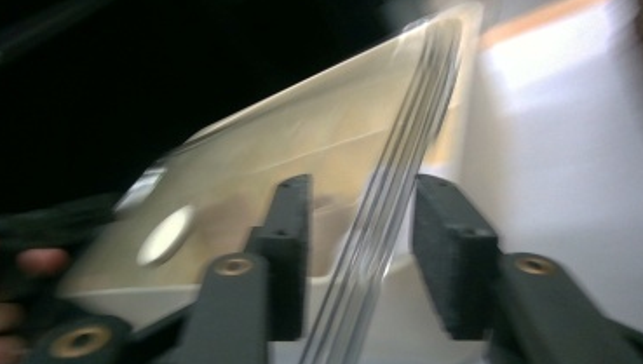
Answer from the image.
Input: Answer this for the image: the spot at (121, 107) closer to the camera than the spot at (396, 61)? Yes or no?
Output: No
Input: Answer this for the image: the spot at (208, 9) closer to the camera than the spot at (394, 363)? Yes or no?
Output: No
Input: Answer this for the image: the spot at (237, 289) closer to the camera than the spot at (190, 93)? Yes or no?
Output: Yes
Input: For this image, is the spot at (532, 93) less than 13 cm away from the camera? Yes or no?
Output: No
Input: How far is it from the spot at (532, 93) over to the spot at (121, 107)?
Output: 107.4 cm
